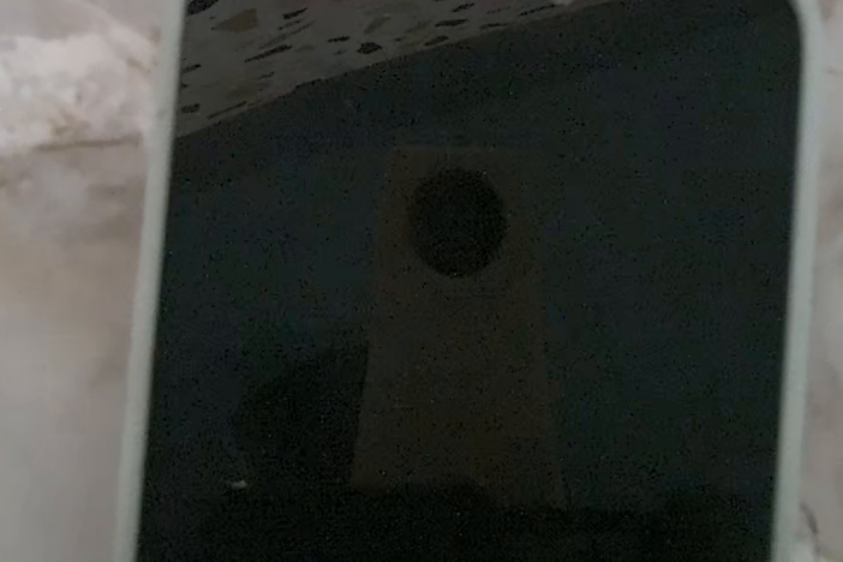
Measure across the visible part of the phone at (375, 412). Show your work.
True span ≈ 7.6 cm
Edges: (133, 392), (798, 448)
Span in the image = sqrt((798 - 133)^2 + (448 - 392)^2) = 667 px
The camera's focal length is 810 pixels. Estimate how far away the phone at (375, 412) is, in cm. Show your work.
Distance from the camera = focal length * true span / span in the image = 810 * 7.6 / 667 = 9.2 cm
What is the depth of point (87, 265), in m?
0.100
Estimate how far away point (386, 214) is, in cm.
9.3
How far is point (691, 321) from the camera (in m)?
0.093
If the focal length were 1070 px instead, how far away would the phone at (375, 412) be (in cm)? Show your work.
Distance from the camera = focal length * true span / span in the image = 1070 * 7.6 / 667 = 12.2 cm
